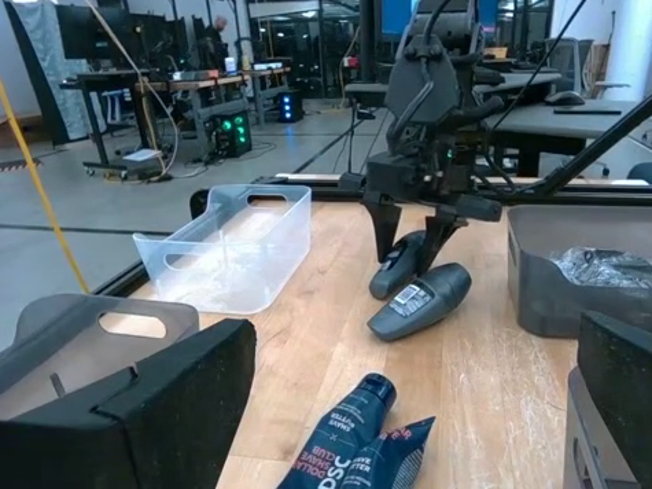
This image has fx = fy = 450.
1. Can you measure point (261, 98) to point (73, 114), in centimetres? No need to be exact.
177 cm
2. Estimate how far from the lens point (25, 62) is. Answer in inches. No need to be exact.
168 in
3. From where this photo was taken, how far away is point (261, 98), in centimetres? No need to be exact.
463 cm
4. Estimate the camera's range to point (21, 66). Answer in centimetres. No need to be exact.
444 cm
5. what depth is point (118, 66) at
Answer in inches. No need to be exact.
146 in
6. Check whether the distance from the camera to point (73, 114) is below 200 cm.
nope
